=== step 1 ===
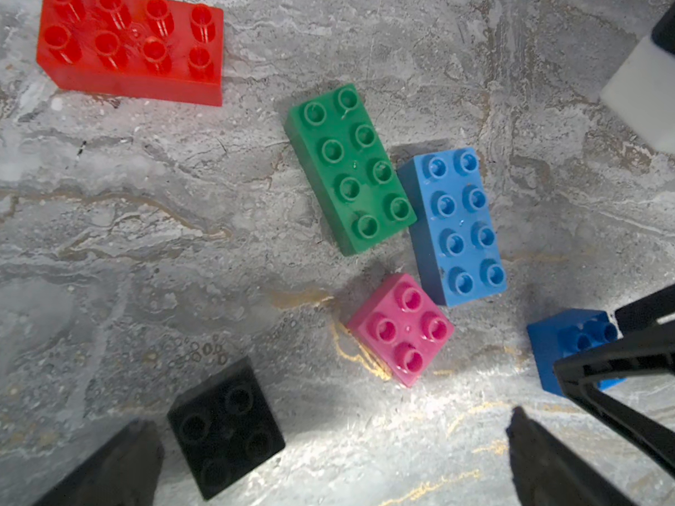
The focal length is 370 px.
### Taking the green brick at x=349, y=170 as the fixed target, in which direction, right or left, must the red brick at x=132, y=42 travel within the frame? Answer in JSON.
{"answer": "right"}

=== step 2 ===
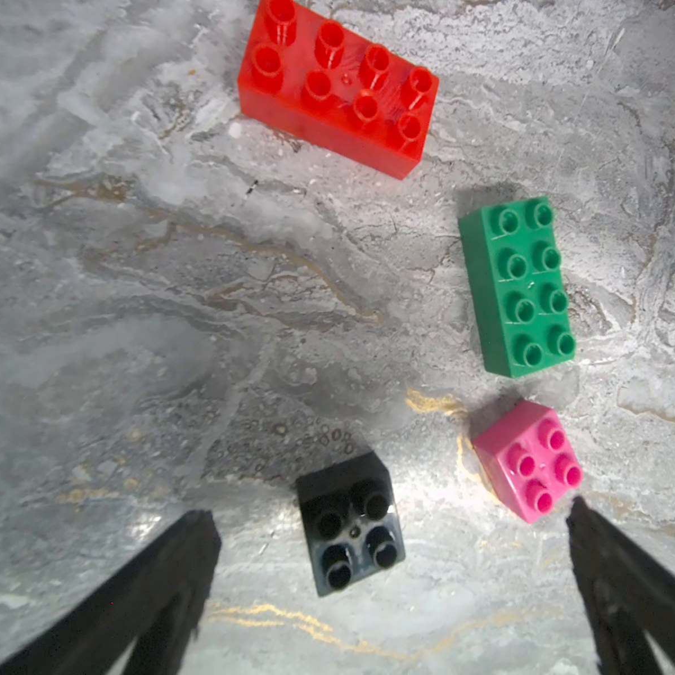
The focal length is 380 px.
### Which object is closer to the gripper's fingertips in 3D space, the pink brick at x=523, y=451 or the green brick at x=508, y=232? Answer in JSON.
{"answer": "pink brick"}

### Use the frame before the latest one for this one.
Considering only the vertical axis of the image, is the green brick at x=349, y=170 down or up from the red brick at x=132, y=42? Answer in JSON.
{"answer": "down"}

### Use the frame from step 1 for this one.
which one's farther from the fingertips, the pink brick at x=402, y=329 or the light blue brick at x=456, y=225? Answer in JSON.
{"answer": "light blue brick"}

